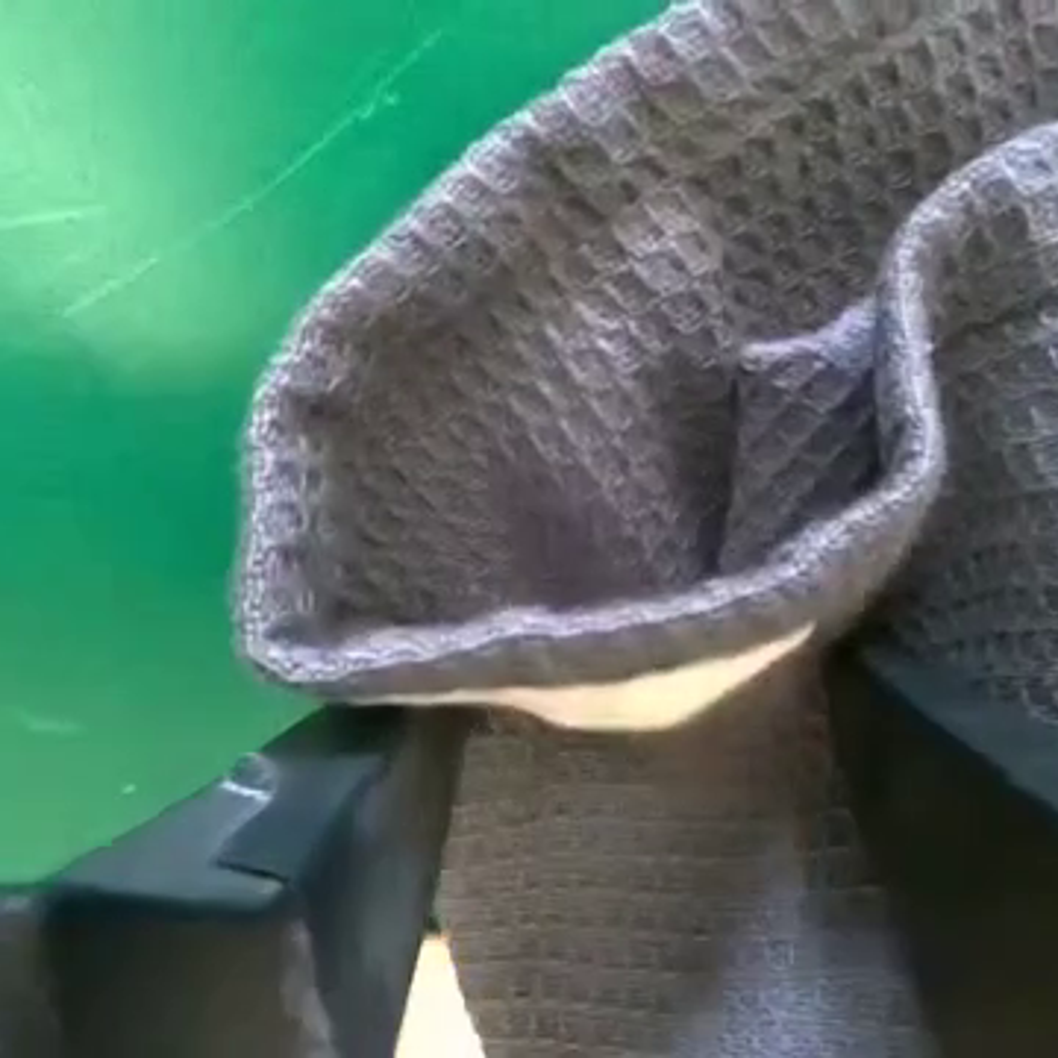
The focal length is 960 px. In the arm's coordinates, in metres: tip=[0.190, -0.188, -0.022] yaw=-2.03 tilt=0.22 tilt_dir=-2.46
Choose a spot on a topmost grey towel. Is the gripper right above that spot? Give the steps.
Topmost grey towel: pixel (956, 318)
Spot straight below the gripper: (673, 693)
Error right in the picture ≈ 0.026 m
Error up in the picture ≈ 0.043 m
Picture right, in the arm's axes = (cos(yaw), sin(yaw)) = (cos(-2.03), sin(-2.03)) = (-0.443, -0.896)
Picture up, in the arm's axes = (-sin(yaw), cos(yaw)) = (0.896, -0.443)
Move = error right · picture right + error up · picture up = 0.026 · (-0.443, -0.896) + 0.043 · (0.896, -0.443) = (0.027, -0.042) m
New position = tip + move = (0.190, -0.188) + (0.027, -0.042) = (0.217, -0.230) m
Distance to move = √(0.027² + (-0.042)²) = 0.050 m
Lined up (within 0.02 m)? 0.050 ≥ 0.02, so no
